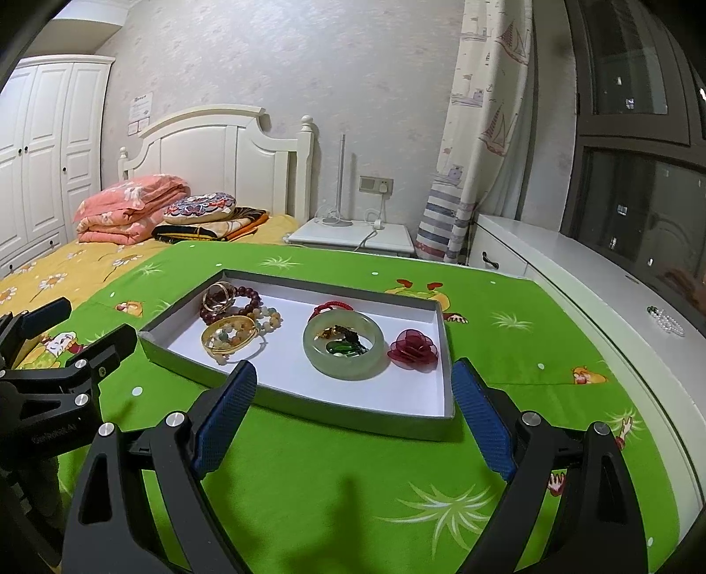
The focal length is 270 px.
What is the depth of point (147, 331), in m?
0.208
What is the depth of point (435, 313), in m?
0.310
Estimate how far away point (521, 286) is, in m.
0.454
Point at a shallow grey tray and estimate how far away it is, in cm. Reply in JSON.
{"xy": [353, 417], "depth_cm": 17.7}
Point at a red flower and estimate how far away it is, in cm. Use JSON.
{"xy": [413, 347], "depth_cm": 24.8}
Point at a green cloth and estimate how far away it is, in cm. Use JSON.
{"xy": [353, 486], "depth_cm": 14.6}
